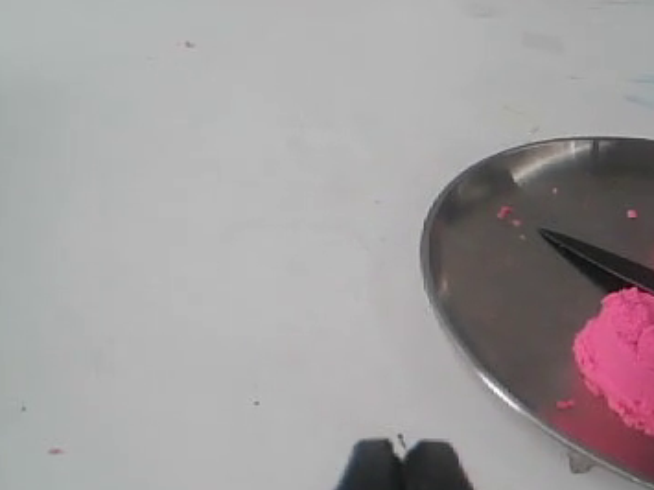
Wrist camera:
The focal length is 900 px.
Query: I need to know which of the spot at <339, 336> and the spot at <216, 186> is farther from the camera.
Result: the spot at <216, 186>
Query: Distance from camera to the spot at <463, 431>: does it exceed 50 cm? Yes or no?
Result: no
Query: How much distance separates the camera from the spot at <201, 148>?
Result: 49.9 cm
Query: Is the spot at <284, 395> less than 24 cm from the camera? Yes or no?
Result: no
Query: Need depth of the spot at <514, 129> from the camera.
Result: 55.0 cm
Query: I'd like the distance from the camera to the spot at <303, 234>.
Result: 44.1 cm
